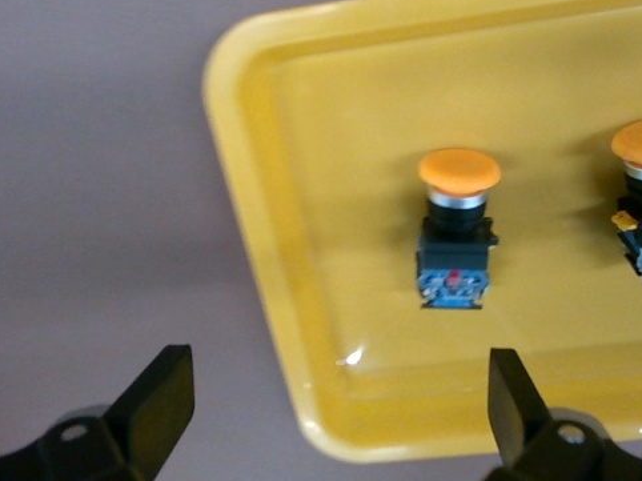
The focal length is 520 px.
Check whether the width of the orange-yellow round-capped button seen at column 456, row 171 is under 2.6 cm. No
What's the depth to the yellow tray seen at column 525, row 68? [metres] About 0.251 m
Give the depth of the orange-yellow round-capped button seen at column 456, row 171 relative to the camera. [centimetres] About 24.5 cm
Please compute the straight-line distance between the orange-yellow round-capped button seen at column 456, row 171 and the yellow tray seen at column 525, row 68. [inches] About 2.4 in
